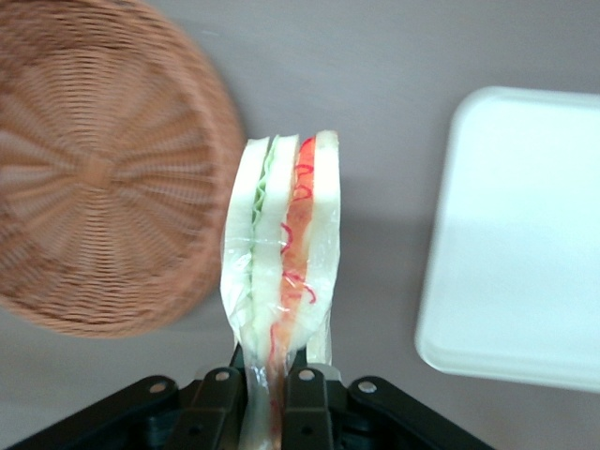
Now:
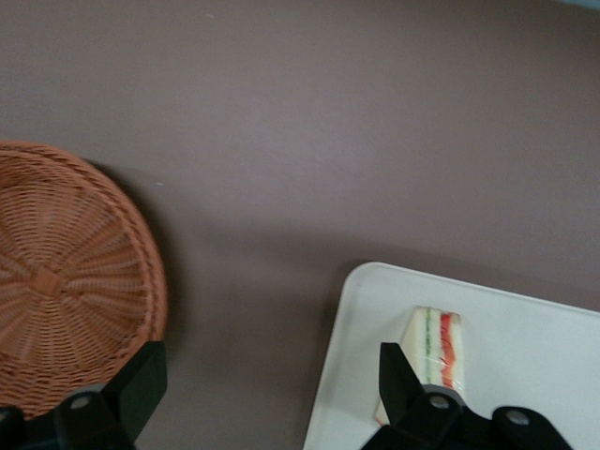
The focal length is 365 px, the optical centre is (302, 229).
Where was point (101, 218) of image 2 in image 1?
[150, 81]
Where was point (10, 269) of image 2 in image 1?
[52, 163]
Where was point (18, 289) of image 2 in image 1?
[65, 184]
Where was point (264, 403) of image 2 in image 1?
[365, 295]
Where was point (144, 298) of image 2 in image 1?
[213, 177]
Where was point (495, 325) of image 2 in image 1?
out of view
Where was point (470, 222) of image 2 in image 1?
out of view
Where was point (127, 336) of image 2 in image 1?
[197, 226]
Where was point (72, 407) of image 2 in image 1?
on the gripper
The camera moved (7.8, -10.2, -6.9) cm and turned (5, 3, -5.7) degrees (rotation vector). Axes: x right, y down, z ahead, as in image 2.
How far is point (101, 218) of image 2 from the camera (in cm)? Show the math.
In image 1: (150, 81)
Lens distortion: small
With the camera's turn undone = (150, 81) rotated by (-5, -3, 5.7) degrees = (146, 99)
Shift in y = 99 - 218 = -119 px
Pixels from centre = 99 - 229 = -130 px
Depth = (focal length · move down - pixels from centre · move ahead) / shift = (365 · (-10.2) - (-130) · (-6.9)) / (-119) = (-3723 - 897) / (-119) = -4620 / (-119) = 38.8 cm
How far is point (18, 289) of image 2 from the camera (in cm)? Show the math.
In image 1: (65, 184)
Lens distortion: small
With the camera's turn undone = (65, 184) rotated by (-5, -3, 5.7) degrees = (44, 190)
Shift in y = 190 - 289 = -99 px
Pixels from centre = 190 - 229 = -39 px
Depth = (focal length · move down - pixels from centre · move ahead) / shift = (365 · (-10.2) - (-39) · (-6.9)) / (-99) = (-3723 - 269.1) / (-99) = -3992.1 / (-99) = 40.3 cm
